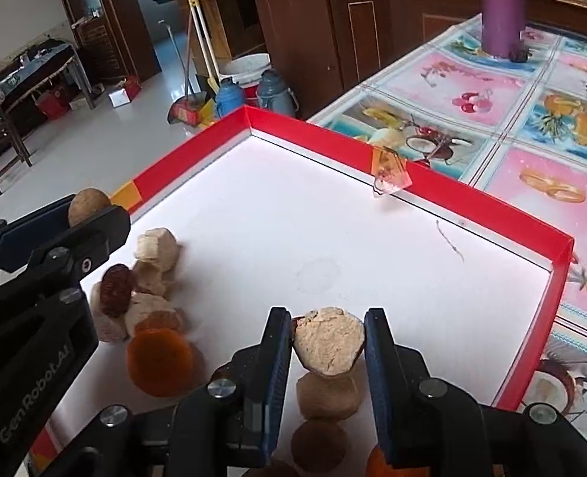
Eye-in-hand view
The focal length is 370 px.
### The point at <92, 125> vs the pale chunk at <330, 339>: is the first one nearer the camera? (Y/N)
N

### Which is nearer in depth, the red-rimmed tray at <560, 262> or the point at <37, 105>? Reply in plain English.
Between the red-rimmed tray at <560, 262> and the point at <37, 105>, the one more in the foreground is the red-rimmed tray at <560, 262>.

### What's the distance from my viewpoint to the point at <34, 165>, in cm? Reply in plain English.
The point at <34, 165> has a depth from the camera of 242.1 cm.

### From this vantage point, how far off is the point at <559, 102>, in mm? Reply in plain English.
The estimated depth of the point at <559, 102> from the camera is 284 mm.

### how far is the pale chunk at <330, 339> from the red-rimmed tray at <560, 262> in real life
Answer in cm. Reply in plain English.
distance from the red-rimmed tray at <560, 262> to the pale chunk at <330, 339> is roughly 13.6 cm

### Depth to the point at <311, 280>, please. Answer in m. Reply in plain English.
The point at <311, 280> appears at a camera distance of 0.196 m.

